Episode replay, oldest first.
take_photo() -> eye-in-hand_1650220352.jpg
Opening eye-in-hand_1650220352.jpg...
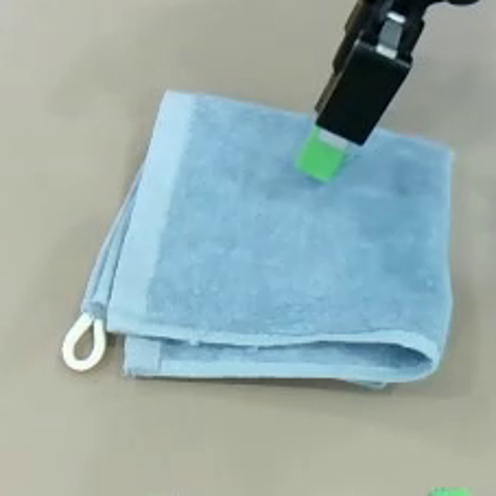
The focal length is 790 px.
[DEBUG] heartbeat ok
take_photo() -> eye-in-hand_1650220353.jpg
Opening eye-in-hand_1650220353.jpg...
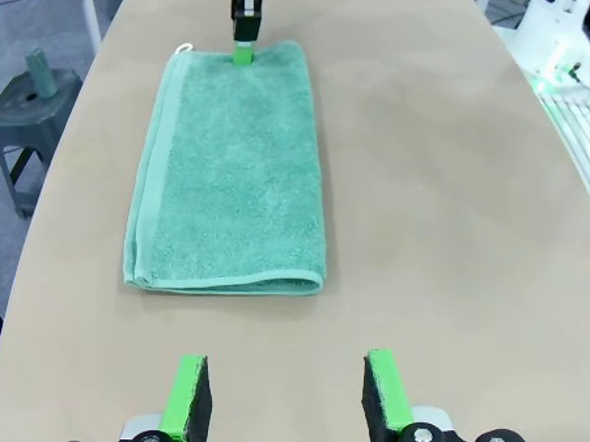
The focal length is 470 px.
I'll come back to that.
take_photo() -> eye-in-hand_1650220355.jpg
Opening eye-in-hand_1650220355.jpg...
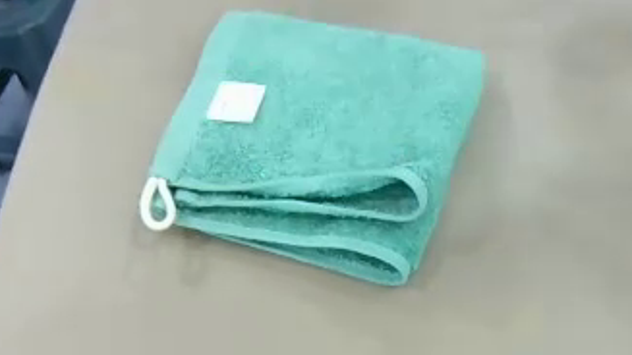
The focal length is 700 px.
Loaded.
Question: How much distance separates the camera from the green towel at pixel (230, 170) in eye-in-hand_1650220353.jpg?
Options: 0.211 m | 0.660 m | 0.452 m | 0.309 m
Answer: 0.452 m

